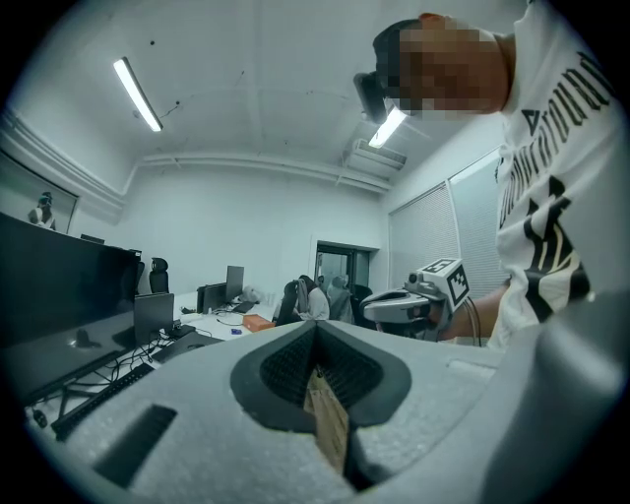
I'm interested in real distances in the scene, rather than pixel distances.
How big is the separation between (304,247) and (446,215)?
2.013m

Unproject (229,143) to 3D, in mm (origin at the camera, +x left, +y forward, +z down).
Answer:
(1641, 2224, -2034)

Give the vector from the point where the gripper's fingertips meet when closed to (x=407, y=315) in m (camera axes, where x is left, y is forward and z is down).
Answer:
(-0.132, 0.089, 0.048)

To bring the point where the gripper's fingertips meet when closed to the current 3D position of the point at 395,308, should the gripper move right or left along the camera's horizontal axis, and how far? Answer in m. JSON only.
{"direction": "right", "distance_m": 0.111}

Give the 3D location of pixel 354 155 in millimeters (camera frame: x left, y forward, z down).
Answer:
(-615, 2110, -1531)

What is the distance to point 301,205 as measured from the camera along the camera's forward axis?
8.186ft

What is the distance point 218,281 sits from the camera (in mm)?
2042

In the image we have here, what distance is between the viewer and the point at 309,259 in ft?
7.762

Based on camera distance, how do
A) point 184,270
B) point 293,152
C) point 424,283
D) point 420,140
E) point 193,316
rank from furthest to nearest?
1. point 293,152
2. point 184,270
3. point 420,140
4. point 193,316
5. point 424,283

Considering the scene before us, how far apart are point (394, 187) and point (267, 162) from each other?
2216 millimetres

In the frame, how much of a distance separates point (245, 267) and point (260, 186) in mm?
1404

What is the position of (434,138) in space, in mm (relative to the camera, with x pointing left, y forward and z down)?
(-1628, 1431, -1548)

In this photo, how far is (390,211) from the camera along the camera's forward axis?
2.403 meters

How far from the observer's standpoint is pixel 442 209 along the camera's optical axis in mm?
1443

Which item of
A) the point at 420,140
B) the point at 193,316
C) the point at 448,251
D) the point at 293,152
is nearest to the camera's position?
the point at 193,316

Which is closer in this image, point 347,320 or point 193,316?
point 193,316

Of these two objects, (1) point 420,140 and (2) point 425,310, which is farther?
(1) point 420,140

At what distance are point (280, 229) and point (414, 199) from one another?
2115 millimetres

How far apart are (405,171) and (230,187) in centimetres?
297.8

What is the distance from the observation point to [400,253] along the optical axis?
2159mm

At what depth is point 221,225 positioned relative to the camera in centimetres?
216.9

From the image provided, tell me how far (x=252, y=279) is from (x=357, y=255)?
6.460 ft

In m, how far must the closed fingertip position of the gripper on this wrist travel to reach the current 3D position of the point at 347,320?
1.941

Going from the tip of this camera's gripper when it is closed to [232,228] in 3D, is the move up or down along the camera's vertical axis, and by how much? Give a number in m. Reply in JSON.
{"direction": "up", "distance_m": 0.399}

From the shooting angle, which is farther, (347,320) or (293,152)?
(293,152)

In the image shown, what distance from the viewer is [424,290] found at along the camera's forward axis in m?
0.219

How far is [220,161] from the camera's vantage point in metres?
1.993
